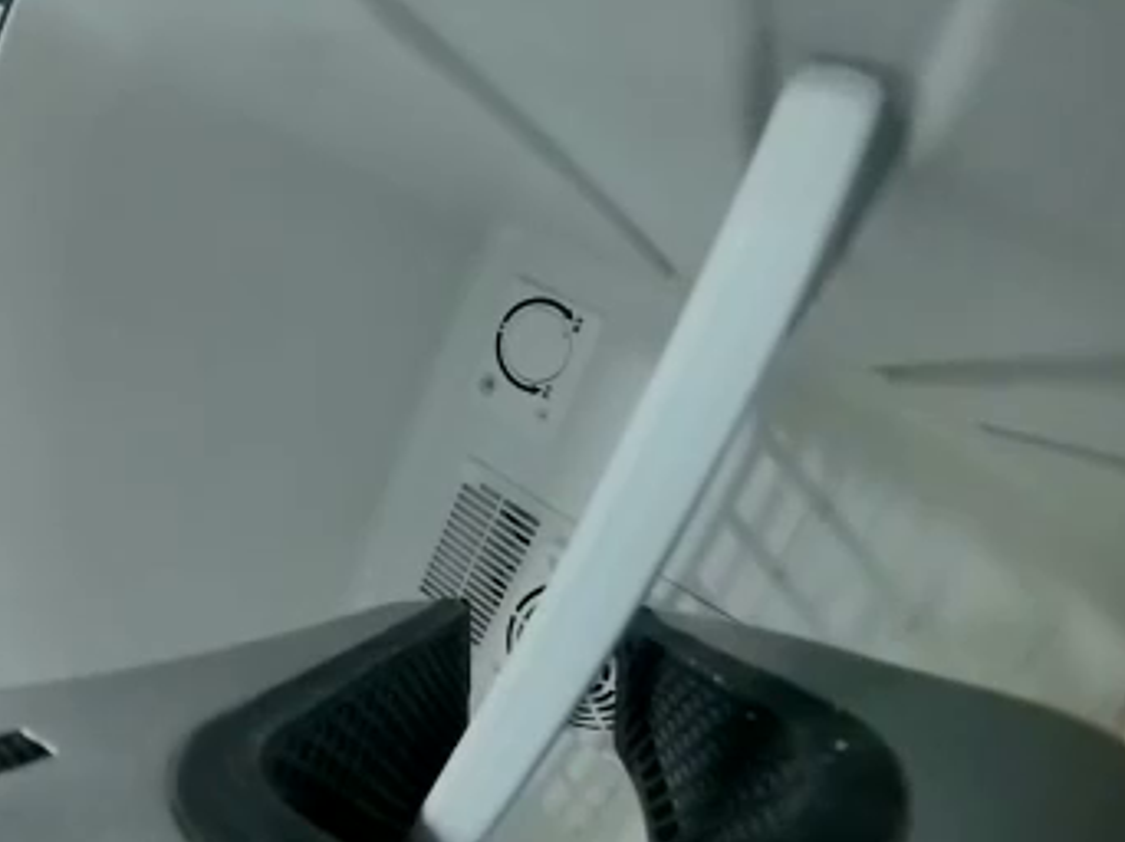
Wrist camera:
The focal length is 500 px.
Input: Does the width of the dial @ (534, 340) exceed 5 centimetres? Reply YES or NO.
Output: NO
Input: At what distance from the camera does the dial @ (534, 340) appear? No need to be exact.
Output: 0.23 metres
